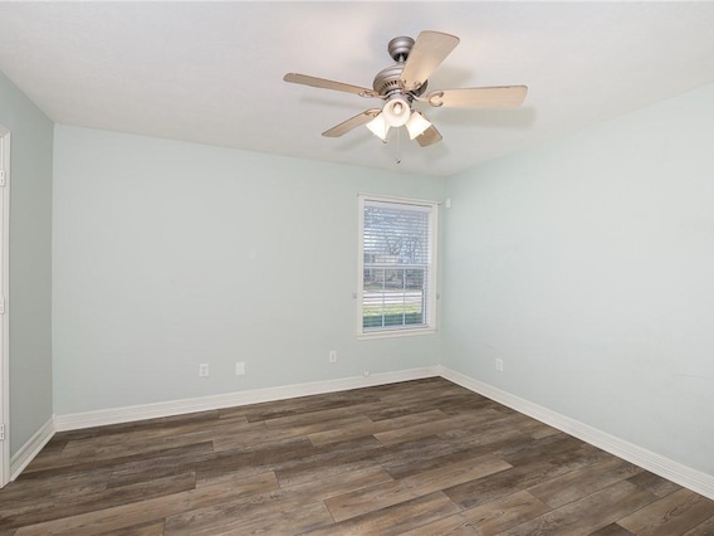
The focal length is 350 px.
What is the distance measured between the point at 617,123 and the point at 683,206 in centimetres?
78

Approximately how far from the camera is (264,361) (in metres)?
3.54

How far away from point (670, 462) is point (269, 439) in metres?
2.84

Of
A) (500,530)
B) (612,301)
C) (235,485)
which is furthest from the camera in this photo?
(612,301)

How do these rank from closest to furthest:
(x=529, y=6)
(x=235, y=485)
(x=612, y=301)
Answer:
1. (x=529, y=6)
2. (x=235, y=485)
3. (x=612, y=301)

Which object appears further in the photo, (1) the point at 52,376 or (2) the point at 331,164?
(2) the point at 331,164

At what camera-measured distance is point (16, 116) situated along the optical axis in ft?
7.36

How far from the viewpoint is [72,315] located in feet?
9.41

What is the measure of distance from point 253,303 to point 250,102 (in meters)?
1.89

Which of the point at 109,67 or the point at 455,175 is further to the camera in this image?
the point at 455,175

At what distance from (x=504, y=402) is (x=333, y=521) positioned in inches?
91.9

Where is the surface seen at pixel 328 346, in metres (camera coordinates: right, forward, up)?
(-0.32, 3.83, -0.87)

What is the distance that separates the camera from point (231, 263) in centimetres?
340

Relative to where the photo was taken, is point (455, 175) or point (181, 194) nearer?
point (181, 194)

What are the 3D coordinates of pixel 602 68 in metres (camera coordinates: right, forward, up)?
(1.41, 2.01, 1.14)

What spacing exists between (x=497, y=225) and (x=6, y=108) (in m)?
4.06

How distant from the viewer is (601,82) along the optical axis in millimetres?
2159

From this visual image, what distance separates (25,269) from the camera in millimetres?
2374

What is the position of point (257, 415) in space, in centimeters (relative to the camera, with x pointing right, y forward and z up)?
(-93, 320, -137)

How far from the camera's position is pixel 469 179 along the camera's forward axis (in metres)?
4.08

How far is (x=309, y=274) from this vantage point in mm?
3746

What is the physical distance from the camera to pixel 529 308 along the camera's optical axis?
3.34 meters

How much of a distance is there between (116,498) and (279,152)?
9.87 ft
